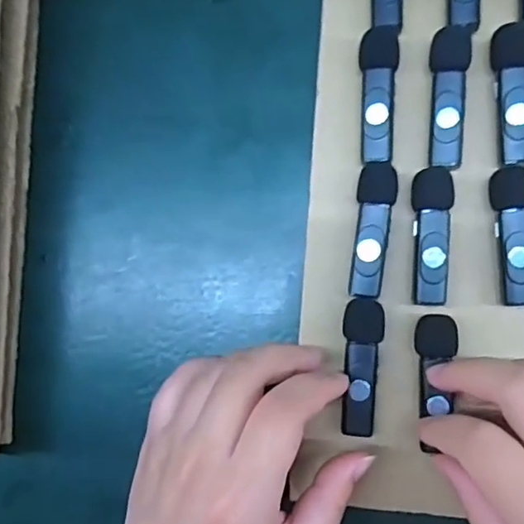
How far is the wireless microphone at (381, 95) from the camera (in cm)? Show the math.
Edges: (379, 26), (379, 162)
Physical size across the line of sight ≈ 6.6 cm
Apparent size = 162 − 26 = 136 px
Focal length ≈ 560 px
Depth = focal length × physical size / apparent size = 560 × 6.6 / 136 = 27.2 cm
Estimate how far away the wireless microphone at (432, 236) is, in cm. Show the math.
Edges: (432, 166), (432, 305)
Physical size across the line of sight ≈ 6.7 cm
Apparent size = 305 − 166 = 139 px
Depth = focal length × physical size / apparent size = 560 × 6.7 / 139 = 27.0 cm
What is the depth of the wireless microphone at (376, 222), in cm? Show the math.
Edges: (380, 162), (367, 298)
Physical size across the line of sight ≈ 6.6 cm
Apparent size = √((380 − 367)² + (298 − 162)²) = 137 px
Depth = focal length × physical size / apparent size = 560 × 6.6 / 137 = 27.0 cm
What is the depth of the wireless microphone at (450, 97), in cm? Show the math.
Edges: (451, 25), (449, 169)
Physical size across the line of sight ≈ 7.0 cm
Apparent size = √((451 − 449)² + (169 − 25)²) = 144 px
Depth = focal length × physical size / apparent size = 560 × 7.0 / 144 = 27.2 cm
